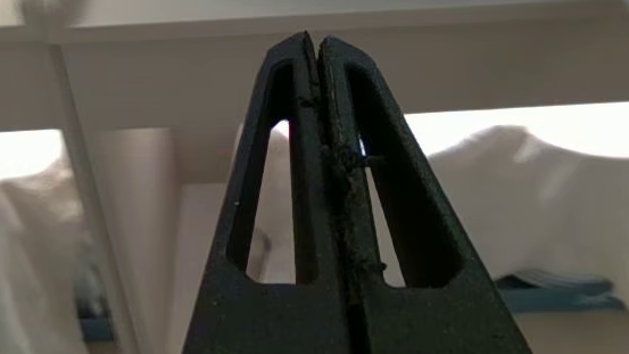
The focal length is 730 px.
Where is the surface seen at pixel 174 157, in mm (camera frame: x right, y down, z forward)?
(-196, -28, 1018)

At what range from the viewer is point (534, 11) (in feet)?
1.745

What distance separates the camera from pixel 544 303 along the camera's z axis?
924mm

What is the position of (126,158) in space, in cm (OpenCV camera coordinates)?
(-18.2, -1.8, 70.1)

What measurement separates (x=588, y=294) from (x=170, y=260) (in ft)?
1.654

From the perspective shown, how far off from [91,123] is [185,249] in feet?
1.429

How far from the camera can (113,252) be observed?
0.693 metres

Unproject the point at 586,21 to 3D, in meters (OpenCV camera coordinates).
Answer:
(0.196, -0.114, 0.542)

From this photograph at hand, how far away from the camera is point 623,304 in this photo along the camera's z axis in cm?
92.9

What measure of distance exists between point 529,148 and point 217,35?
0.410m

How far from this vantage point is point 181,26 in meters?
0.517

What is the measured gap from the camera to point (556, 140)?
0.789 metres

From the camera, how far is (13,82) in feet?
1.785

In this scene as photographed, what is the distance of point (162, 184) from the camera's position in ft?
2.925

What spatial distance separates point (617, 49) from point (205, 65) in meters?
0.309

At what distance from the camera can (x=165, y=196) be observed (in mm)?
907
